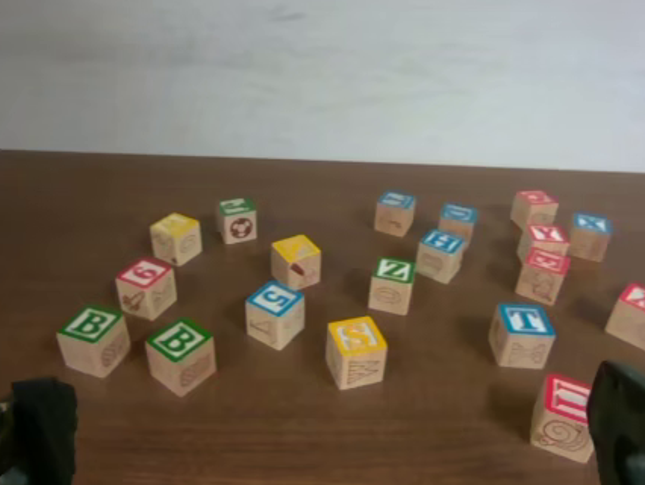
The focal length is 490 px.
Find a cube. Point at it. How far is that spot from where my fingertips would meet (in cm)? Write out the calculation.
Where the fingertips would meet: at (313, 401), depth: about 9.5 cm
Cube: at (93, 337), depth: about 30.3 cm
Forward = object depth - fingertip depth = 30.3 - 9.5 = 20.8 cm
Right of the fingertips: about -13.8 cm
Down from the fingertips: about 3.4 cm
Distance = sqrt(forward^2 + right^2 + down^2) = sqrt(20.8^2 + (-13.8)^2 + 3.4^2) = 25.2 cm
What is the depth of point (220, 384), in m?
0.312
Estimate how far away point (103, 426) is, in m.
0.282
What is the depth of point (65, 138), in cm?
62.5
